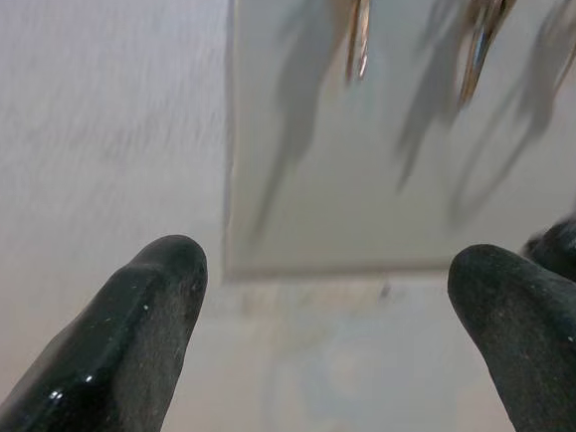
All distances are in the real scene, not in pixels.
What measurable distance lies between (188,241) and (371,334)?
0.190m

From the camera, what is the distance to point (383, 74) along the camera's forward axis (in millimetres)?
201

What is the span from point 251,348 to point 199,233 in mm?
81

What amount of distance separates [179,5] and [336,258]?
150mm

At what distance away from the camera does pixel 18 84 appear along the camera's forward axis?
17.4cm

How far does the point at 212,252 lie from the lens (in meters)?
0.217

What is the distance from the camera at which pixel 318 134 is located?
0.675 ft

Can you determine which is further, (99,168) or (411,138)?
(411,138)

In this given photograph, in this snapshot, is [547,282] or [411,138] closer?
[547,282]

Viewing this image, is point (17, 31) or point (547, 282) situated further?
point (17, 31)

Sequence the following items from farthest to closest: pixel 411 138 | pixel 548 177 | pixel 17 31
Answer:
pixel 548 177 → pixel 411 138 → pixel 17 31

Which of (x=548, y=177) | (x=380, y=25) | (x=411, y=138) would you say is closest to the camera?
(x=380, y=25)

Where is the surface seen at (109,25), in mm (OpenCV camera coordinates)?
(-76, -81, 173)

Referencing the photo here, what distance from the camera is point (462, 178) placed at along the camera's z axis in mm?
231

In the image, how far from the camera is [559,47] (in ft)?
0.703

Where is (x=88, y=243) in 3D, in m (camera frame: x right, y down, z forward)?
(-0.099, 0.014, 0.202)

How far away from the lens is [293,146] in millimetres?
206

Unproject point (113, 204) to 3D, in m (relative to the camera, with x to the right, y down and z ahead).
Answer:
(-0.085, -0.006, 0.198)

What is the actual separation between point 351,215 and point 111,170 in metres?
0.126

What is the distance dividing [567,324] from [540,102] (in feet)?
0.677

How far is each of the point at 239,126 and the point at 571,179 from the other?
8.33 inches

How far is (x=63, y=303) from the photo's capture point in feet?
0.686

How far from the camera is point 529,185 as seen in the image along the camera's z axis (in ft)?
0.795
